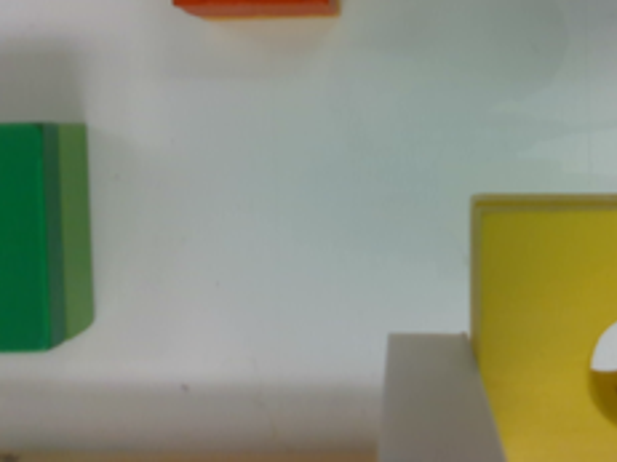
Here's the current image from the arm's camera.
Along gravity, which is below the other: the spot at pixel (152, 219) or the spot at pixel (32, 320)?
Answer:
It's the spot at pixel (152, 219).
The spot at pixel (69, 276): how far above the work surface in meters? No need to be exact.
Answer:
It's 0.02 meters up.
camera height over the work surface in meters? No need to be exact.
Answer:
It's 0.24 meters up.
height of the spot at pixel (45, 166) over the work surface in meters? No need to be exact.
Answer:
It's 0.03 meters up.
